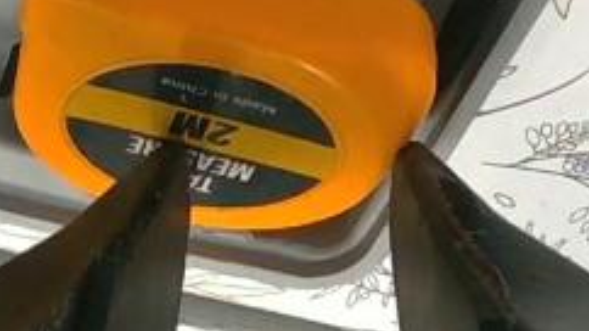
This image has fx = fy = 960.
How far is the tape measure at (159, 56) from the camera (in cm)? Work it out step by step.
Physical size ≈ 5.7 cm
Opposite edges: (20, 14), (411, 133)
Apparent size = sqrt((411 - 20)^2 + (133 - 14)^2) = 409 px
Distance from the camera = focal length * physical size / apparent size = 960 * 5.7 / 409 = 13.4 cm
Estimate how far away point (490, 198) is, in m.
0.198
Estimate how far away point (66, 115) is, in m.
0.141
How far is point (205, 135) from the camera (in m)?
0.141
